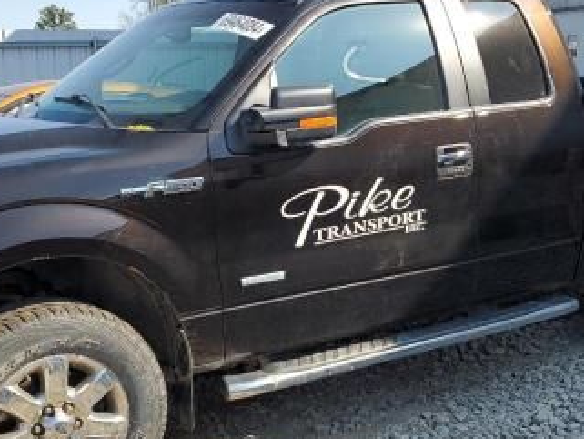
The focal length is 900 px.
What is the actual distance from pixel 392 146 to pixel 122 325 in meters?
1.36

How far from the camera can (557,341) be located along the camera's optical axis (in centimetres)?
527

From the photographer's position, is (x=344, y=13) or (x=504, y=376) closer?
(x=344, y=13)

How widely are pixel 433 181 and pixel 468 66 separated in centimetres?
60

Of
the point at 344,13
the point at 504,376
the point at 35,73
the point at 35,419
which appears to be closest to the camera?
the point at 35,419

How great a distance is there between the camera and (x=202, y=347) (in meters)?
3.45

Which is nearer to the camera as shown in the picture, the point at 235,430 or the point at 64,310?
the point at 64,310

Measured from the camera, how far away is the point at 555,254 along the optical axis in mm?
4434

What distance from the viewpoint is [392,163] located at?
380cm

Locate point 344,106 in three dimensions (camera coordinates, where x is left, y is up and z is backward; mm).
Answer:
(-217, 465, -3735)

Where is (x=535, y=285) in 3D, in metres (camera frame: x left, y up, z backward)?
(-1.19, -0.32, -4.42)

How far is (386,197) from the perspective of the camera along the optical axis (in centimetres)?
380

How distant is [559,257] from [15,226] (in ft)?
8.81

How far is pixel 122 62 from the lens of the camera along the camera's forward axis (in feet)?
13.6

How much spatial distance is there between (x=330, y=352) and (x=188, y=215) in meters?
0.93

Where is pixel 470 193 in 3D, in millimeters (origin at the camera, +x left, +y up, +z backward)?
(-799, 113, -4061)

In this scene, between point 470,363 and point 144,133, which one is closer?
point 144,133

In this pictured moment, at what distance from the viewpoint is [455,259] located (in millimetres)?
4057

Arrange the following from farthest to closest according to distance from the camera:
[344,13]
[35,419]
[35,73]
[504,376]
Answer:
[35,73] → [504,376] → [344,13] → [35,419]

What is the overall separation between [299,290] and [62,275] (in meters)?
0.94

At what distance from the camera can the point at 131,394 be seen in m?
3.25

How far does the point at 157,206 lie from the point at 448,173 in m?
1.39

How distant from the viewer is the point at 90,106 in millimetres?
3802
